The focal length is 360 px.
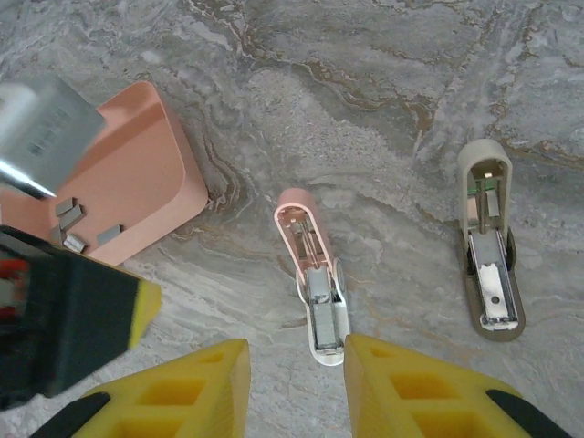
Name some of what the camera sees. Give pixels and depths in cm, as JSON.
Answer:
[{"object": "open stapler", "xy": [315, 274], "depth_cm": 23.0}]

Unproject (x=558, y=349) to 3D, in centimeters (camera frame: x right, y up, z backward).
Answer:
(14.5, -7.1, -19.3)

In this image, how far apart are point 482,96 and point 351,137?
0.311 ft

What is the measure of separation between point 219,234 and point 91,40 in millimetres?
328

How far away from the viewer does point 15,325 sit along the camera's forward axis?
0.116 metres

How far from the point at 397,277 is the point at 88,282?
176 mm

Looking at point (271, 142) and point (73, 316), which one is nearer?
point (73, 316)

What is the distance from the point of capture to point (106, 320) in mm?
157

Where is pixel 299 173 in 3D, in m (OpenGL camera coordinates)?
(0.005, 0.036, -0.279)

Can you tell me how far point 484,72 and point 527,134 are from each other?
57 mm

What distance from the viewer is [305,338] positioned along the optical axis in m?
0.240

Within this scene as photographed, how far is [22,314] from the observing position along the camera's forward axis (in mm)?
118

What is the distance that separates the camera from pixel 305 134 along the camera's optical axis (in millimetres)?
288

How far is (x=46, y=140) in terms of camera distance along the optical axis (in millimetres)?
131

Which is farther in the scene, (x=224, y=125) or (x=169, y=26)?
(x=169, y=26)

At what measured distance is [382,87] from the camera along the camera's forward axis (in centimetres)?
27.8

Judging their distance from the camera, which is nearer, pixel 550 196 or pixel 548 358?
pixel 548 358

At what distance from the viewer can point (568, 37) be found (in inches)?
9.50
